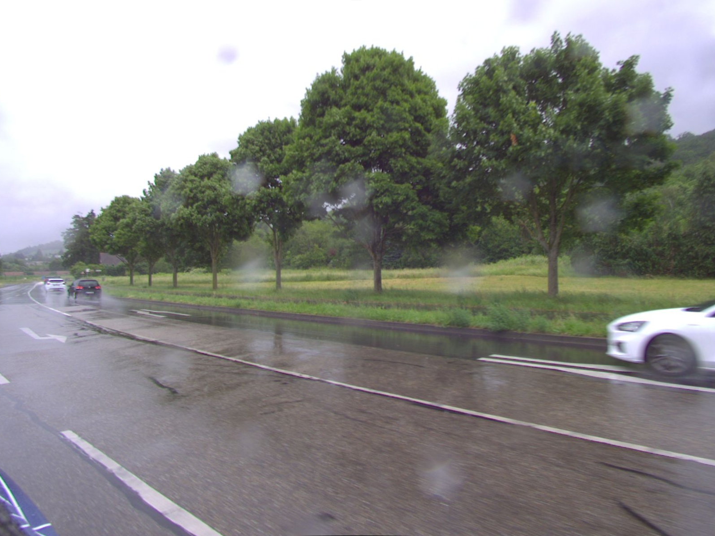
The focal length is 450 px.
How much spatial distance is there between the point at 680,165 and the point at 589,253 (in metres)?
29.3

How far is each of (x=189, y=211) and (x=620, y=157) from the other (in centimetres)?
2927

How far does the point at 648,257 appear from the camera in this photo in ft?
129

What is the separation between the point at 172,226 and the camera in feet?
121

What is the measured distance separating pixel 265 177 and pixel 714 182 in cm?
3672

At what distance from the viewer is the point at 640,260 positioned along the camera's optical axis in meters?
39.6

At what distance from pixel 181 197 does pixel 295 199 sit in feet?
55.8

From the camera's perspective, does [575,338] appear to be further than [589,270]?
No

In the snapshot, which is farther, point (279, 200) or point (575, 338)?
point (279, 200)

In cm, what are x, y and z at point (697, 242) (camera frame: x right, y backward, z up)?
(2845, -3724, 208)

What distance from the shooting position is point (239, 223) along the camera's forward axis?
1399 inches

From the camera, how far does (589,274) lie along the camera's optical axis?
41.5m

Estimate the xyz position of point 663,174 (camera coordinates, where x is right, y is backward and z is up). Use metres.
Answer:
(10.90, -15.83, 3.24)

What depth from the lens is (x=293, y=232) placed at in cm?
3003

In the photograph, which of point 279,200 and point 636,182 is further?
point 279,200

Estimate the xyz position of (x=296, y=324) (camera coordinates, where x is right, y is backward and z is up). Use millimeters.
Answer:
(-2424, -17650, -2169)

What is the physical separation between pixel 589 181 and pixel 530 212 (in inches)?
120

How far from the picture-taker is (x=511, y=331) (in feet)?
37.3

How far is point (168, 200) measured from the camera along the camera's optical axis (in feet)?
143

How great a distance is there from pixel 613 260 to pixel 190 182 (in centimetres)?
3775

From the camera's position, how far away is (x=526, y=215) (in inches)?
770

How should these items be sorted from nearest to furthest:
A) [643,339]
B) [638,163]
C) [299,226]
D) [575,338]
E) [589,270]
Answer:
[643,339] < [575,338] < [638,163] < [299,226] < [589,270]

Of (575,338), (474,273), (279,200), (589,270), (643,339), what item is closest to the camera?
(643,339)
